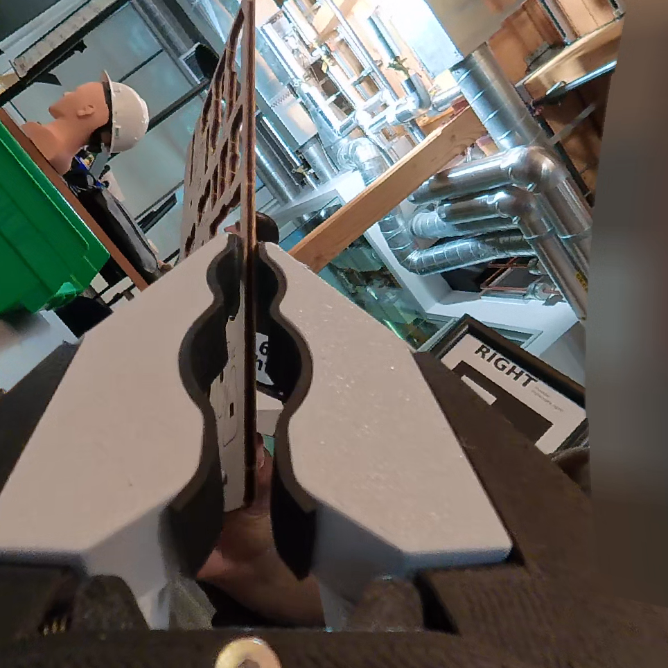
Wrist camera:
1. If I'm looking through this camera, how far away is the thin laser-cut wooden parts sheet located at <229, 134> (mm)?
approx. 167 millimetres
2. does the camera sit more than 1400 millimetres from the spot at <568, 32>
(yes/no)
yes
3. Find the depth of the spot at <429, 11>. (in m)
approx. 2.580 metres
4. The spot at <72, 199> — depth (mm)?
approx. 1591 millimetres
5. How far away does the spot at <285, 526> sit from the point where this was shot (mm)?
approx. 78 millimetres
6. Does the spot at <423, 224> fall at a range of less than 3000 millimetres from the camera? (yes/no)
no
